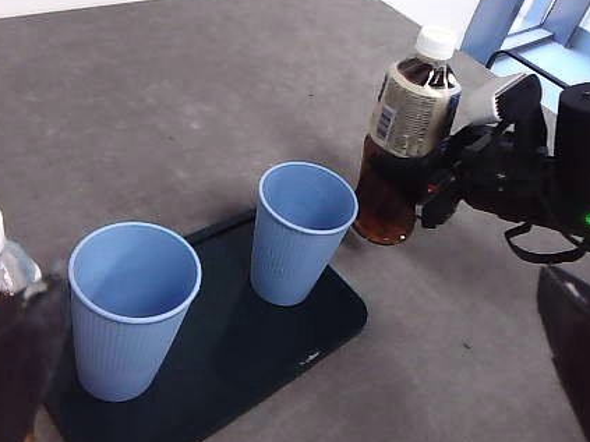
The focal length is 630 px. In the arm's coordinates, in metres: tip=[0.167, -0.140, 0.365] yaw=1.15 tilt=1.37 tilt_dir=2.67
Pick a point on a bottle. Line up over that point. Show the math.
Bottle: pixel (413, 115)
Spot straight below the gripper: below the picture
Gap right in the picture: about 0.124 m
Gap up in the picture: about 0.361 m
Picture right, in the arm's axes = (cos(yaw), sin(yaw)) = (cos(1.15), sin(1.15)) = (0.408, 0.913)
Picture up, in the arm's axes = (-sin(yaw), cos(yaw)) = (-0.913, 0.408)
Move = gap right * picture right + gap up * picture up = 0.124 * (0.408, 0.913) + 0.361 * (-0.913, 0.408) = (-0.279, 0.260) m
Goal = tip + move = (0.167, -0.140) + (-0.279, 0.260) = (-0.112, 0.120) m
Distance to move = sqrt((-0.279)^2 + 0.260^2) = 0.381 m
Already lined up (within 0.02 m)? 0.381 >= 0.02, so no
